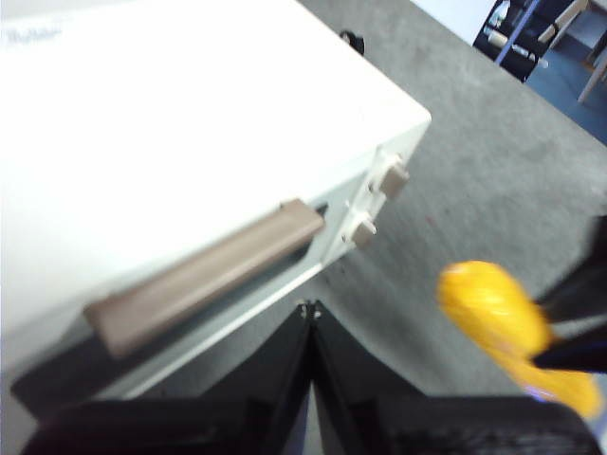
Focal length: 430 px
how much further forward from fingertips to the lifted corn @ [498, 318]
4.5 in
Does the lifted corn @ [498, 318] sit on the left-hand side of the gripper in this picture?
no
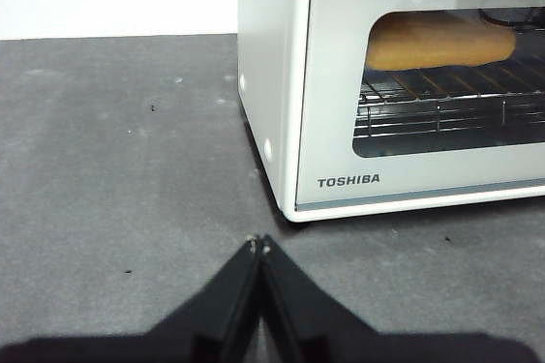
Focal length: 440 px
how much further forward from fingertips to the oven @ [277, 45]
6.1 in
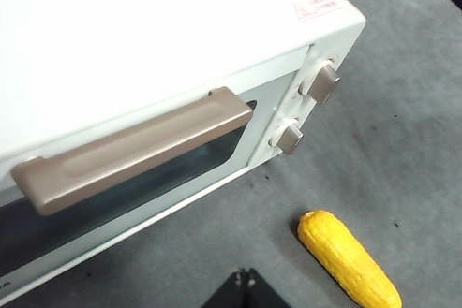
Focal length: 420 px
how much further forward from fingertips to the corn
10.8 in
